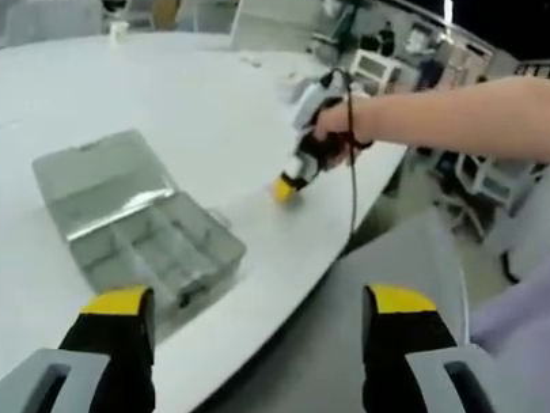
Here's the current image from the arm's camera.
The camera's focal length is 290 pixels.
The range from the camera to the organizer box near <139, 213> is 12.1in.
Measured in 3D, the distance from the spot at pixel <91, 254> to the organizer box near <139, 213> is 2.9in.
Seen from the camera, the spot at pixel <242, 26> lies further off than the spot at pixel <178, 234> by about 30.3in.
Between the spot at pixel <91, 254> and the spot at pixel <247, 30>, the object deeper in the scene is the spot at pixel <247, 30>.
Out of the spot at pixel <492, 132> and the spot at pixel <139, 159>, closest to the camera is the spot at pixel <492, 132>.
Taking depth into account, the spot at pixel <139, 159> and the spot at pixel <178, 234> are 5.2in apart.
